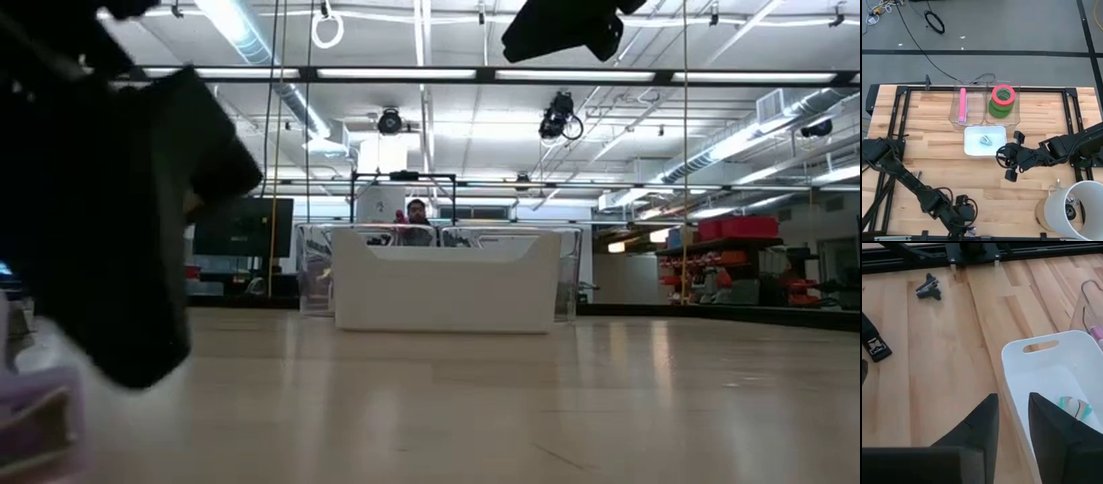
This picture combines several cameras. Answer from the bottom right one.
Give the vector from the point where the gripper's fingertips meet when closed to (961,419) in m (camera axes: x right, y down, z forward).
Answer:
(-0.047, 0.063, 0.212)

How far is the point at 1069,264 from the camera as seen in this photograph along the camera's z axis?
550 millimetres

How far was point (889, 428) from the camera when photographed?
312 mm

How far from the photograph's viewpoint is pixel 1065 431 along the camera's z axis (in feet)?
0.215

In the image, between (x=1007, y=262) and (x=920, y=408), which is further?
(x=1007, y=262)

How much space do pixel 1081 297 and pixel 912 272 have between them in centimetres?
38.8

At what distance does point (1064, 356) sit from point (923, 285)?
1.042 feet

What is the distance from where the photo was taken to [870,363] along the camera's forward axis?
374mm

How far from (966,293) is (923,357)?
0.186 meters

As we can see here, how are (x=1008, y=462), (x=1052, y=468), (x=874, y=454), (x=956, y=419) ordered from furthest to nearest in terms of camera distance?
(x=956, y=419)
(x=1008, y=462)
(x=1052, y=468)
(x=874, y=454)

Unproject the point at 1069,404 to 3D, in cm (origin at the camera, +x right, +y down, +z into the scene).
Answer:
(12.6, 6.0, 30.8)

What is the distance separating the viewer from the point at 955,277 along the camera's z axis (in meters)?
0.511

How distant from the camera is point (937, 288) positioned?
0.455 m

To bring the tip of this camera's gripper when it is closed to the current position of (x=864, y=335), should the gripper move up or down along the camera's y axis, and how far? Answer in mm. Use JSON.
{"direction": "up", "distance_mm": 62}

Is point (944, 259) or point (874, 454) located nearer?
point (874, 454)

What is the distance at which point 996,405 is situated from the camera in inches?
3.49

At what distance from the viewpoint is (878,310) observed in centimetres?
44.5

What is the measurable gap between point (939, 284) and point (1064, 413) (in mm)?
476

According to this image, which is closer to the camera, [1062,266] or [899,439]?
[899,439]

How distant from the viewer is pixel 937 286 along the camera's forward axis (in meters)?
0.489

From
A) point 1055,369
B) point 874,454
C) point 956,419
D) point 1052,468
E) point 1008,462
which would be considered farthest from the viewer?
point 1055,369

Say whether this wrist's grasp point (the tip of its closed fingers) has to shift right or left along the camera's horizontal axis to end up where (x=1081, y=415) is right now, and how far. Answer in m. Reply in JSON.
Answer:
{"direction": "right", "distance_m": 0.125}

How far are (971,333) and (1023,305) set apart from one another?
0.442 ft

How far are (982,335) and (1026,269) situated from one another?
9.63 inches

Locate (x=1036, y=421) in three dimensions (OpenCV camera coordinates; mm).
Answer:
(23, 24, 90)

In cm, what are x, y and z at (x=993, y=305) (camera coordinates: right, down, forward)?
(2.4, -12.2, 45.8)

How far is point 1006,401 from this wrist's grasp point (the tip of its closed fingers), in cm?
23.1
